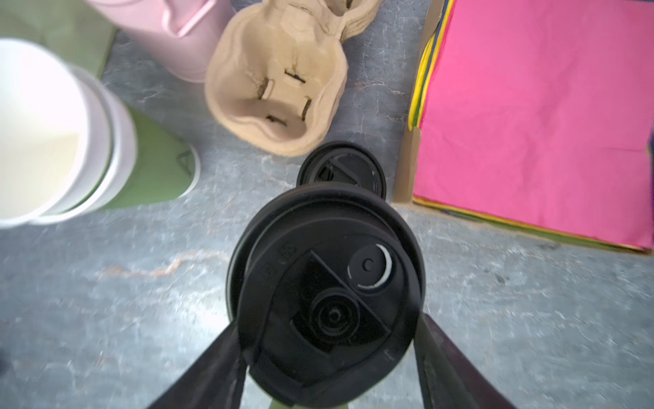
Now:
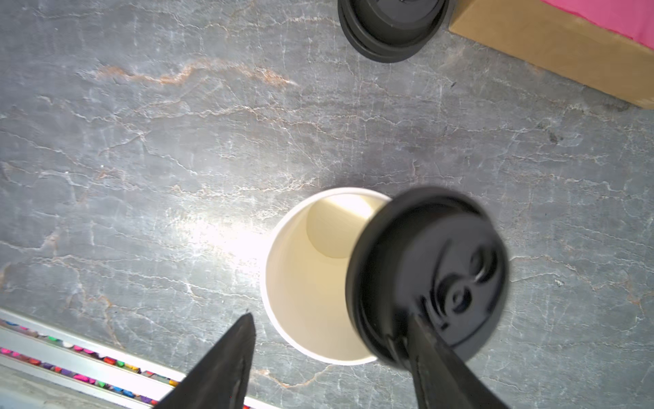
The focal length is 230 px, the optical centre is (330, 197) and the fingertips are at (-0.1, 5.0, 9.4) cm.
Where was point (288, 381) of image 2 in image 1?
out of view
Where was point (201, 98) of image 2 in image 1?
[189, 283]
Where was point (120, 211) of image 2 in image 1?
[115, 393]
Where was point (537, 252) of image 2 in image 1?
[510, 385]
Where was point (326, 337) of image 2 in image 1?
out of view
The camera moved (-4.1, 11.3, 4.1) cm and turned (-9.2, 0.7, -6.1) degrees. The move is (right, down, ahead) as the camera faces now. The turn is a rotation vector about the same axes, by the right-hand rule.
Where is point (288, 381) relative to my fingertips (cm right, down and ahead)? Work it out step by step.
Same point in image 1: out of view, so can't triangulate
Estimated depth ≈ 24.7 cm
Right of the camera ≈ -4.6 cm
Down from the camera ≈ 18.7 cm
Offset = (right, down, depth) - fingertips = (-4.6, 18.7, 24.7) - (-0.1, 5.0, 9.4) = (-4.5, 13.7, 15.3) cm
Between the fingers? no
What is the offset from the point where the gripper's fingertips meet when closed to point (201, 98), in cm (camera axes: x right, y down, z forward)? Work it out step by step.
Same point in image 1: (189, 283)
Lens distortion: small, but non-square pixels can throw off triangulation
Estimated depth ≈ 20.7 cm
Right of the camera ≈ -11.7 cm
Down from the camera ≈ -8.3 cm
Offset = (right, down, depth) - fingertips = (-11.7, -8.3, 20.7) - (-0.1, 5.0, 9.4) = (-11.6, -13.3, 11.3) cm
Between the fingers? no
